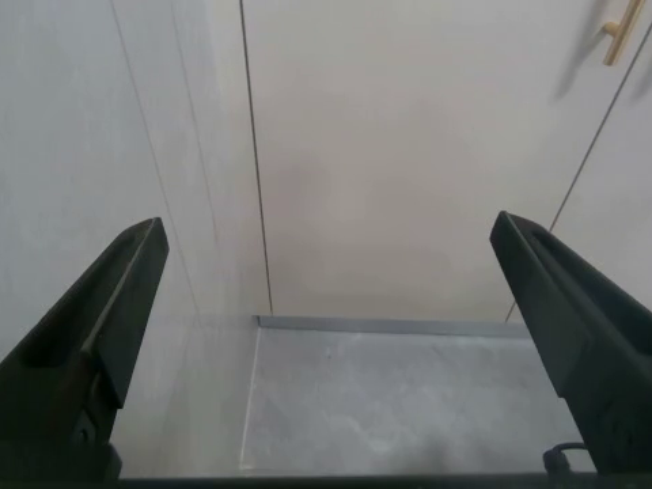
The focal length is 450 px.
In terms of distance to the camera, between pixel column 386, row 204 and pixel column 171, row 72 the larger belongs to pixel column 386, row 204.
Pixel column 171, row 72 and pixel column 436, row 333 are 71.2 cm apart.
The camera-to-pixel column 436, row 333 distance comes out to 86.8 cm.
